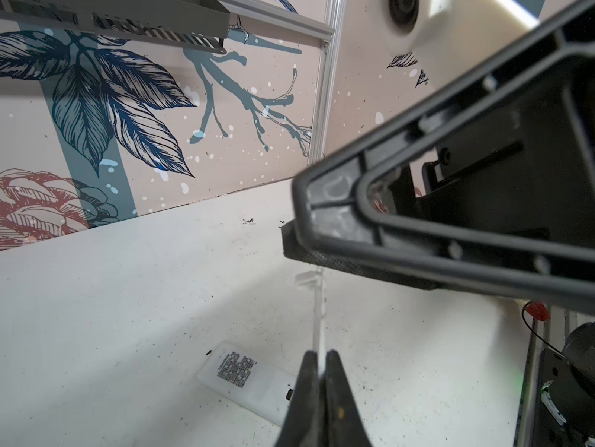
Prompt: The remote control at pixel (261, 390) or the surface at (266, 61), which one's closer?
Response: the remote control at pixel (261, 390)

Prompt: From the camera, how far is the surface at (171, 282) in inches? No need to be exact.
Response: 17 in

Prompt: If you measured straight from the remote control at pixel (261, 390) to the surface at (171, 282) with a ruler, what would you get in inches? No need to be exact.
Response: 9 in

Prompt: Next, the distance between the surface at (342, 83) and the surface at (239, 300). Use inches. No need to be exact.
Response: 26 in

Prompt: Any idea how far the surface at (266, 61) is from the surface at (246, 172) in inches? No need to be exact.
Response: 11 in

